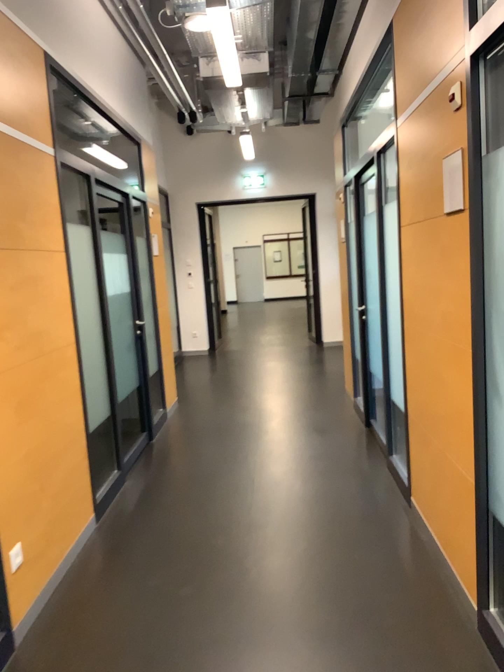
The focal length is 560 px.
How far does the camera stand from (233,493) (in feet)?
11.7

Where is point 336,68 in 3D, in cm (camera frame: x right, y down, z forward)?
(67, -215, 457)

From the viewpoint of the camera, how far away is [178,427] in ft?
16.3

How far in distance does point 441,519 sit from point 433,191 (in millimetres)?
1406

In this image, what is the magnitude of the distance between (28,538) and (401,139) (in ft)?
8.12

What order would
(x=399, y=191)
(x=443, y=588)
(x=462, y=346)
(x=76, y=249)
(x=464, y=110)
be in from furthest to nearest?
(x=76, y=249) > (x=399, y=191) > (x=443, y=588) > (x=462, y=346) > (x=464, y=110)

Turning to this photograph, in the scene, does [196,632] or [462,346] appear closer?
[462,346]

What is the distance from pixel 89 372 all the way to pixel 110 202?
4.25 feet

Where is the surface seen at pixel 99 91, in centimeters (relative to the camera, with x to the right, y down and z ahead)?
(-105, -165, 385)

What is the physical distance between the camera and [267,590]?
8.17 feet

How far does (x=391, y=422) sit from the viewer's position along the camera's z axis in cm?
405

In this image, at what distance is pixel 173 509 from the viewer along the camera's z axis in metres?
3.39

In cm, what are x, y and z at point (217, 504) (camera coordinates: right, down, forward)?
(-21, 103, 341)

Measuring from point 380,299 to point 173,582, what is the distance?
2081 mm

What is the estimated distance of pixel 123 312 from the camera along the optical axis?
14.6ft

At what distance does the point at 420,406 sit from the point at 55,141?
2.33 meters

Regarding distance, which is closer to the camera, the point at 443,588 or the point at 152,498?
the point at 443,588

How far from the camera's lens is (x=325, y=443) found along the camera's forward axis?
438 centimetres

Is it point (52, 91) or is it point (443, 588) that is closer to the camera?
point (443, 588)

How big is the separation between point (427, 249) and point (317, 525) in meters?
1.58

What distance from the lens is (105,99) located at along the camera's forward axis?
3.94 m

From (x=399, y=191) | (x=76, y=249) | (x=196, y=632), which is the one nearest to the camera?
(x=196, y=632)

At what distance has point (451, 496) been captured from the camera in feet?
7.55
